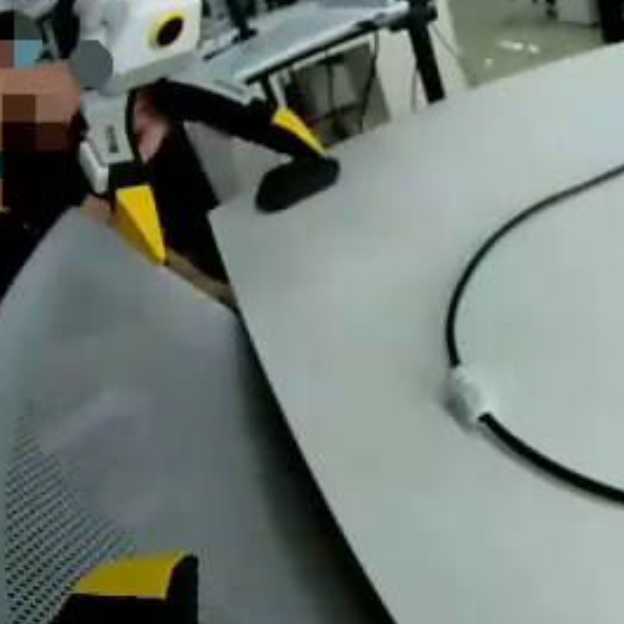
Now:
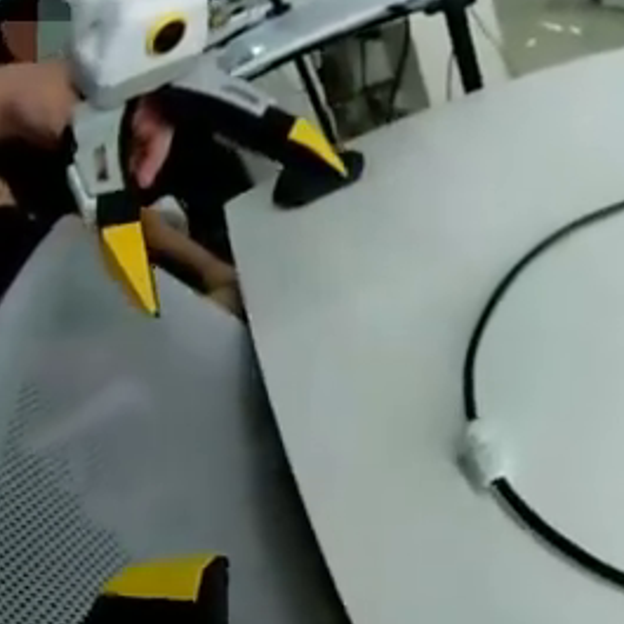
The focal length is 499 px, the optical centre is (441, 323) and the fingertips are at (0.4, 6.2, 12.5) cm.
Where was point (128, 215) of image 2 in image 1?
[137, 181]
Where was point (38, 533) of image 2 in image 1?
[55, 525]
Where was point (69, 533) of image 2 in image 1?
[86, 526]
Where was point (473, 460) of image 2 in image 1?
[460, 401]
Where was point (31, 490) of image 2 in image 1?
[44, 481]
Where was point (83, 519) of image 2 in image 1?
[98, 511]
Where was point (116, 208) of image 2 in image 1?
[126, 176]
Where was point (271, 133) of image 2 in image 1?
[257, 118]
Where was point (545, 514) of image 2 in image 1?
[529, 442]
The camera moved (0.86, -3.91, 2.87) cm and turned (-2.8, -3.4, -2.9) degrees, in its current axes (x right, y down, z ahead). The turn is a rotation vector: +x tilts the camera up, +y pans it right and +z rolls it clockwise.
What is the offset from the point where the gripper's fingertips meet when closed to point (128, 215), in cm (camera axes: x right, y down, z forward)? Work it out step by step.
In image 1: (137, 181)
Lens distortion: too large to triangulate
Depth by eye ~ 20.8 cm
Right of the camera ~ -15.5 cm
Down from the camera ~ -5.3 cm
From the fingertips = (right, down, depth) - fingertips = (-15.5, -5.3, 20.8) - (0.4, 6.2, 12.5) = (-15.9, -11.5, 8.3) cm
Would closing now pinch that exact spot? no
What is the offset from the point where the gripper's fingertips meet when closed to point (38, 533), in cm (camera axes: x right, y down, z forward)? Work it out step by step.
In image 1: (55, 525)
Lens distortion: too large to triangulate
Depth by eye ~ 14.8 cm
Right of the camera ~ -17.4 cm
Down from the camera ~ 9.1 cm
From the fingertips = (right, down, depth) - fingertips = (-17.4, 9.1, 14.8) - (0.4, 6.2, 12.5) = (-17.8, 2.9, 2.3) cm
Would closing now pinch that exact spot? no
